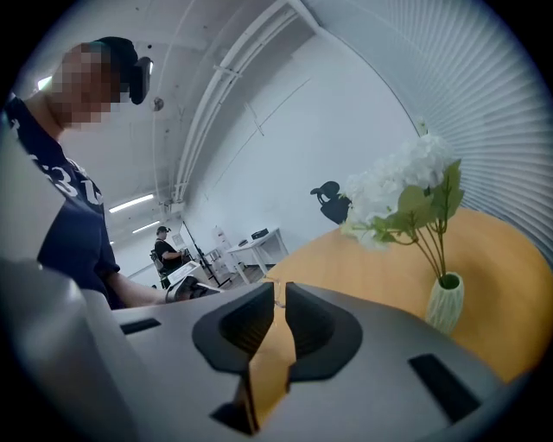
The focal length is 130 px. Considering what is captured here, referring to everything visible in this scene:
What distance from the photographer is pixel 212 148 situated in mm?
2284

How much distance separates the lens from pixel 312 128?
1.210 metres

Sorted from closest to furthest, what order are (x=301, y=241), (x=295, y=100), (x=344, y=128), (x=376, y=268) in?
(x=376, y=268)
(x=344, y=128)
(x=295, y=100)
(x=301, y=241)

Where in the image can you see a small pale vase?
[445,301]

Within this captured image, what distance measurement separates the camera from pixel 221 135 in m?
2.018

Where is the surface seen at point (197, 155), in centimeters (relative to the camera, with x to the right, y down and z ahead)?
(-161.3, -122.9, 216.9)

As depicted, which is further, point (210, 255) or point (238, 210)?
point (210, 255)

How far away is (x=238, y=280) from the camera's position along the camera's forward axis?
2535mm

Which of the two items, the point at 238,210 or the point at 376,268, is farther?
the point at 238,210

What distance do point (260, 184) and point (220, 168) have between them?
1072 mm

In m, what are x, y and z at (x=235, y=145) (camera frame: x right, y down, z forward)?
(-0.728, -1.198, 1.919)

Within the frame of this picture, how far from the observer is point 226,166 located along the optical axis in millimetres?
2200

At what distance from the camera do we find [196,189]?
3.225 m

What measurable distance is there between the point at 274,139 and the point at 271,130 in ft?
0.402

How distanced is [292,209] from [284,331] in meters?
1.532

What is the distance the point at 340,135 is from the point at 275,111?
878 mm

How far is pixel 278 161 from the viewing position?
1592mm

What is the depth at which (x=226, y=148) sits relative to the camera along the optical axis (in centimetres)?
204.8
